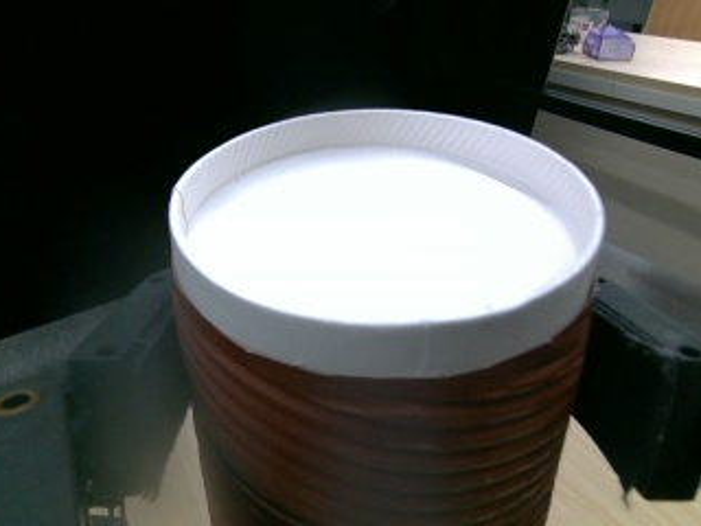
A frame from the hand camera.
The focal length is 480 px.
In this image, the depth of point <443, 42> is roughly 95 cm.
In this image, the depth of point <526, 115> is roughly 118 cm.
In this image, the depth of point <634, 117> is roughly 101 cm.
